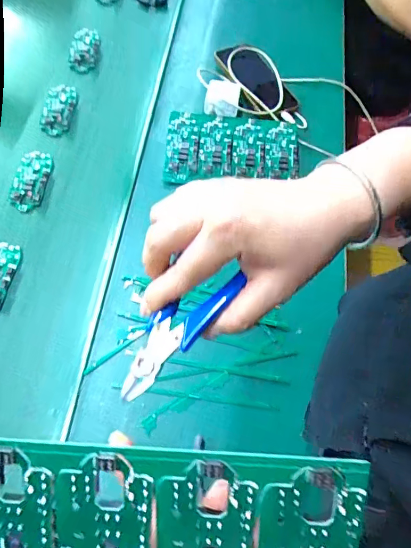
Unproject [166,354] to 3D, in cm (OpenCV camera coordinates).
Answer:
(-2.3, 4.8, 24.8)

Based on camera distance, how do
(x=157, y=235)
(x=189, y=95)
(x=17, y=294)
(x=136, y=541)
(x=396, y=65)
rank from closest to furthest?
1. (x=136, y=541)
2. (x=157, y=235)
3. (x=17, y=294)
4. (x=189, y=95)
5. (x=396, y=65)

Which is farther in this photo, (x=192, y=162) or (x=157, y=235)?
(x=192, y=162)

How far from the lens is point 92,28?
69.4cm

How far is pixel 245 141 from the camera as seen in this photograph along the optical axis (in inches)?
23.89

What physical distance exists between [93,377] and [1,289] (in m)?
0.162

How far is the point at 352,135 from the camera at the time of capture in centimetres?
77.4

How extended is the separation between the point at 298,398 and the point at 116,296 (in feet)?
0.810

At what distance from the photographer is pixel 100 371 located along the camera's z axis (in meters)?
0.473

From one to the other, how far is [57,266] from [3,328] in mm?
101

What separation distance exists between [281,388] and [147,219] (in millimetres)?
270

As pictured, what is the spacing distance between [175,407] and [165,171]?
316mm

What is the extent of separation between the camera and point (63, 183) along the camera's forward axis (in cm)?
58.8

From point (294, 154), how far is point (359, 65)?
0.449m

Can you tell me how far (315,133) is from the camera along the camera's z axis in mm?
763

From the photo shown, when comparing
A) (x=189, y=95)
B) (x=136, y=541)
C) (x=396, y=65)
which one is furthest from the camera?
(x=396, y=65)

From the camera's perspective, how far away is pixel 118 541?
201 mm

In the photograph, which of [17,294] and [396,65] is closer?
[17,294]

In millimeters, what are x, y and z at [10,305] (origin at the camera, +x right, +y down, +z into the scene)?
(-238, 38, 509)

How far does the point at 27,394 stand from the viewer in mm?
472

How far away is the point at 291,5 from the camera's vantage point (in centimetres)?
83.3

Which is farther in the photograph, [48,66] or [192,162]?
[48,66]

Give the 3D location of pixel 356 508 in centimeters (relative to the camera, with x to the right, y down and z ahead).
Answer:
(6.8, 10.6, 18.8)
